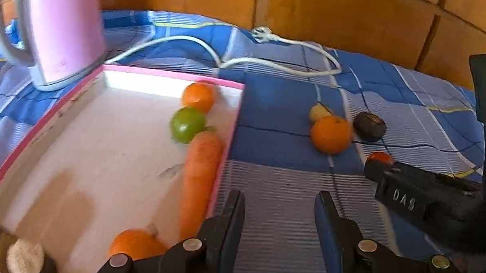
**If the image were rotated 180 degrees, which side of the green fruit near x=189, y=121 would the orange near x=331, y=133 be on, left or right?**
Left.

**If this photo were mirrored top-to-bottom, would the orange near x=331, y=133 appear on the right or left of the green fruit near x=189, y=121?**
Right.

